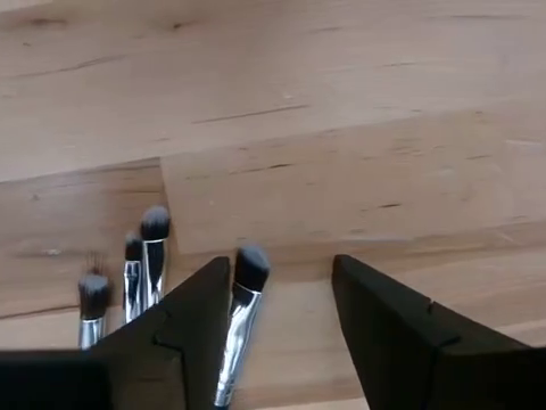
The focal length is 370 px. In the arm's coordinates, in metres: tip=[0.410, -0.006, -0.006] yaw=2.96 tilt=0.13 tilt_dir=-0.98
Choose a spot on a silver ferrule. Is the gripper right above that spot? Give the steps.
Silver ferrule: pixel (247, 297)
Where the gripper would land: (289, 261)
Offset right in the picture ≈ -0.012 m
Offset up in the picture ≈ -0.012 m
Picture right, in the arm's axes = (cos(yaw), sin(yaw)) = (cos(2.96), sin(2.96)) = (-0.984, 0.181)
Picture up, in the arm's axes = (-sin(yaw), cos(yaw)) = (-0.181, -0.984)
Move = offset right × picture right + offset up × picture up = -0.012 × (-0.984, 0.181) + (-0.012) × (-0.181, -0.984) = (0.014, 0.010) m
Goal = tip + move = (0.410, -0.006) + (0.014, 0.010) = (0.424, 0.004) m
Distance to move = √(0.014² + 0.010²) = 0.017 m
Lined up (within 0.02 m)? 0.017 < 0.02, so yes
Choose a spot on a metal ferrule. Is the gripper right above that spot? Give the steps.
Metal ferrule: pixel (133, 267)
Where the gripper would land: (289, 261)
Offset right in the picture ≈ -0.047 m
Offset up in the picture ≈ -0.003 m
Picture right, in the arm's axes = (cos(yaw), sin(yaw)) = (cos(2.96), sin(2.96)) = (-0.984, 0.181)
Picture up, in the arm's axes = (-sin(yaw), cos(yaw)) = (-0.181, -0.984)
Move = offset right × picture right + offset up × picture up = -0.047 × (-0.984, 0.181) + (-0.003) × (-0.181, -0.984) = (0.047, -0.006) m
Goal = tip + move = (0.410, -0.006) + (0.047, -0.006) = (0.457, -0.012) m
Distance to move = √(0.047² + (-0.006)²) = 0.047 m
Lined up (within 0.02 m)? 0.047 ≥ 0.02, so no
